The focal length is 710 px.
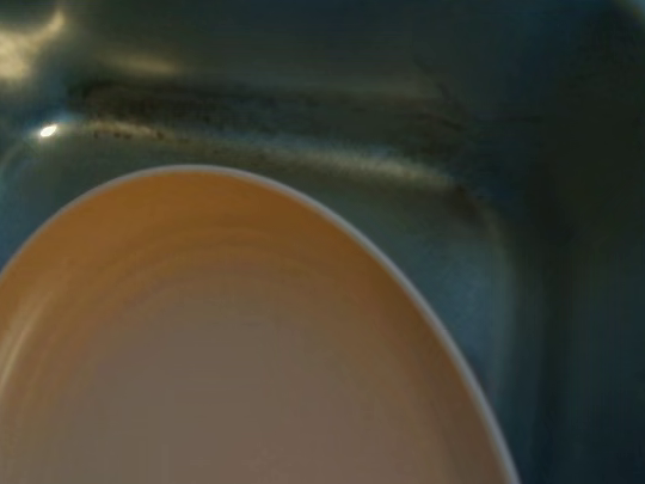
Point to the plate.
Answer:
(221,366)

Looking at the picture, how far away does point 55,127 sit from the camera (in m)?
0.412

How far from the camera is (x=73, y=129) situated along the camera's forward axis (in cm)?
41.3

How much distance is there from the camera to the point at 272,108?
0.386 metres

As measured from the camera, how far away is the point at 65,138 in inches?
16.27

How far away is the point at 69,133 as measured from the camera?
1.355ft
